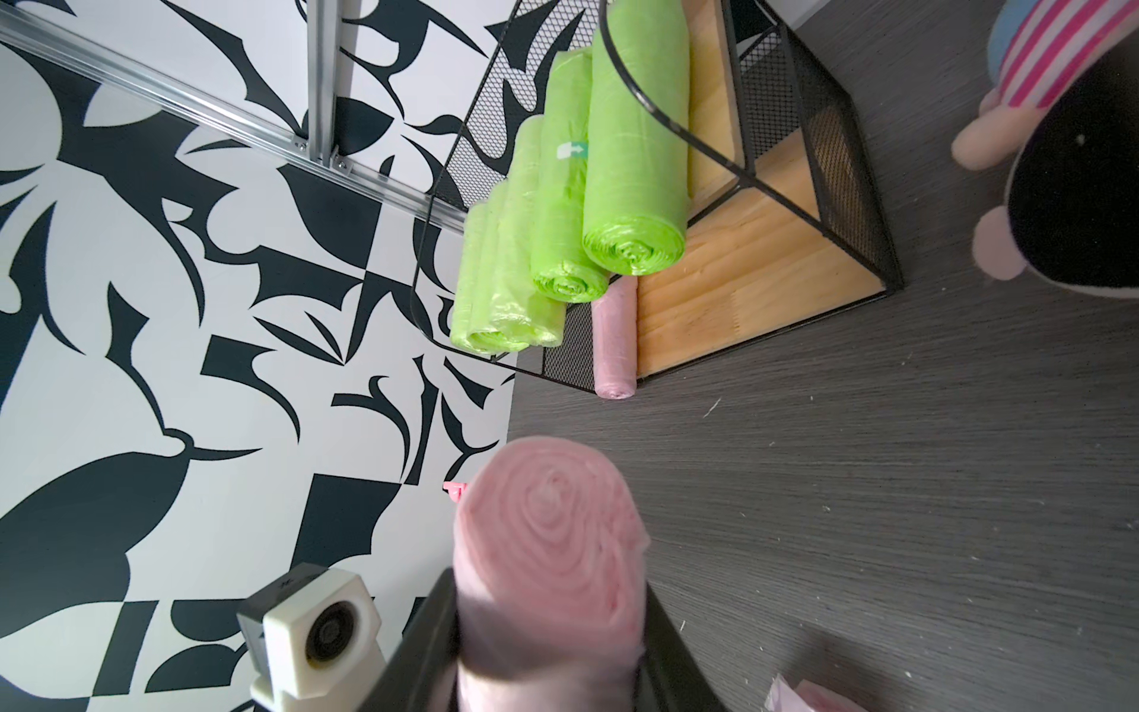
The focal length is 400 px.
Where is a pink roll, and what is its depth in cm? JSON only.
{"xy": [551, 540], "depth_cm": 7.3}
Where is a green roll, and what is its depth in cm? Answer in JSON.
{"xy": [567, 275], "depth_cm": 23.0}
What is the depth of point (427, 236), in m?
0.77
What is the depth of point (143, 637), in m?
0.50
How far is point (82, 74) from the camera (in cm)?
54.9
